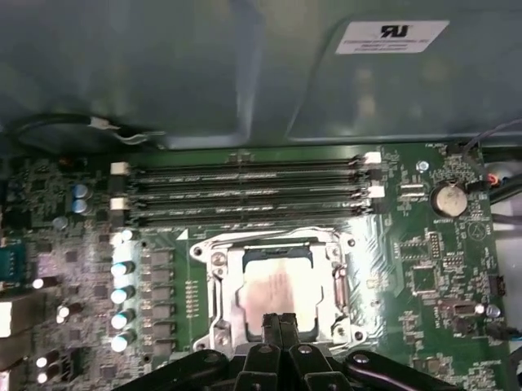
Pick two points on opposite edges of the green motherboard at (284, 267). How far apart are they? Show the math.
Real span ≈ 29.4 cm
Endpoints: (24, 267), (497, 267)
Span in pixels = 497 - 24 = 473 px
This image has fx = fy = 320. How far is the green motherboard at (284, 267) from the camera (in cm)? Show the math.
Distance = focal length * real span / span in pixels = 320 * 29.4 / 473 = 19.9 cm
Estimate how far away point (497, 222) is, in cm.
22.8
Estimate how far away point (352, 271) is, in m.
0.201
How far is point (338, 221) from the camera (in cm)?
20.3
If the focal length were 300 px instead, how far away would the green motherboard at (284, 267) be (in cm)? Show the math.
Distance = focal length * real span / span in pixels = 300 * 29.4 / 473 = 18.6 cm
